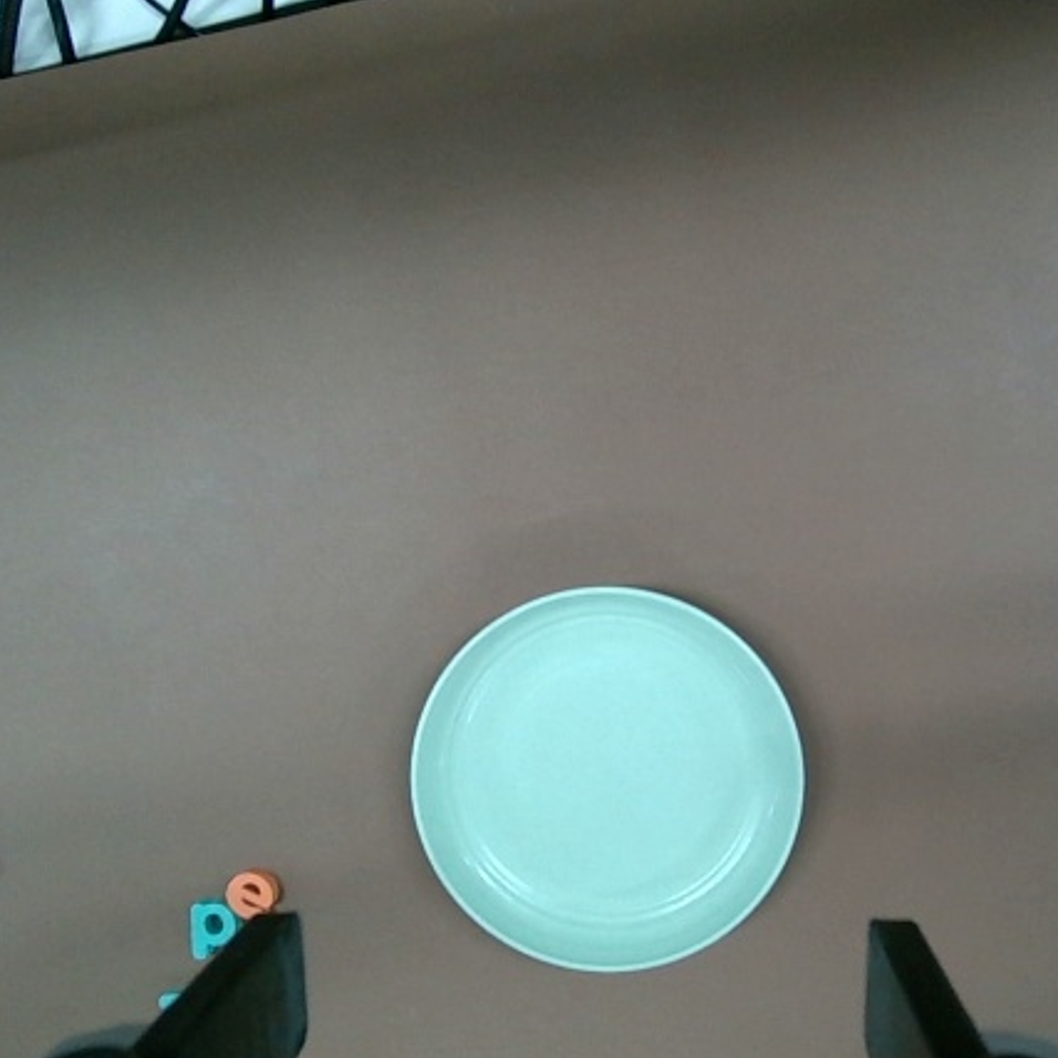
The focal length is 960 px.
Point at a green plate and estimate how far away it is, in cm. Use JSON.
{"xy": [610, 771], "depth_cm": 50.4}
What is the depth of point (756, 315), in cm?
48.8
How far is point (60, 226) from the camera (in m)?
0.494
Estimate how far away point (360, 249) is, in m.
0.490
